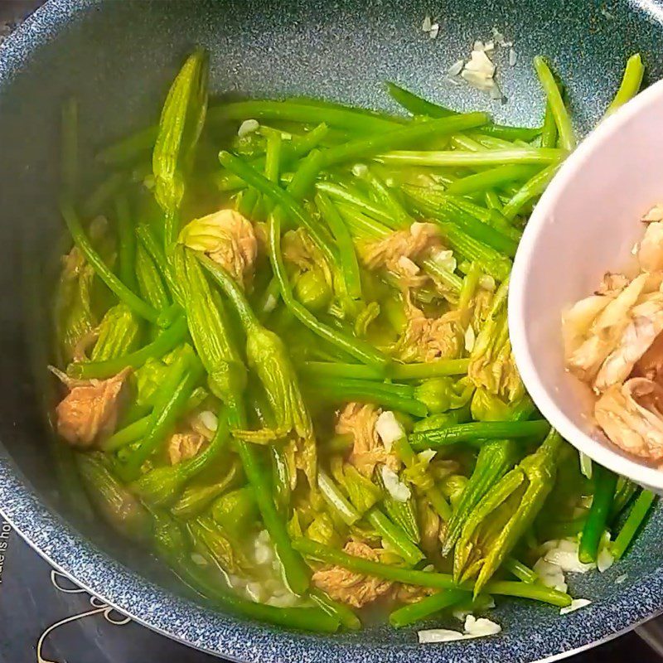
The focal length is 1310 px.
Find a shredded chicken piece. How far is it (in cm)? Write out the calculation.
Position in the image: (597, 328)
Edge pixels: (568, 369), (641, 274)
Size in the image = √((641 - 568)² + (369 - 274)²) = 120 px
True size ≈ 3.7 cm
Depth = focal length · true size / size in the image = 1310 · 3.7 / 120 = 40.4 cm
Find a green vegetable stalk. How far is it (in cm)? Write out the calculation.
Position in the image: (424, 577)
Edge pixels: (292, 544), (568, 602)
Size in the image = √((568 - 292)² + (602 - 544)²) = 282 px
True size ≈ 9.0 cm
Depth = focal length · true size / size in the image = 1310 · 9.0 / 282 = 41.8 cm
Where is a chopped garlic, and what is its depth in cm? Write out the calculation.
Position in the image: (468, 634)
Edge pixels: (418, 638), (499, 625)
Size in the image = √((499 - 418)² + (638 - 625)²) = 82 px
True size ≈ 2.5 cm
Depth = focal length · true size / size in the image = 1310 · 2.5 / 82 = 39.9 cm
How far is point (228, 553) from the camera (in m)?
0.434
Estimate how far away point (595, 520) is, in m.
0.434
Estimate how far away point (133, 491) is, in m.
0.437
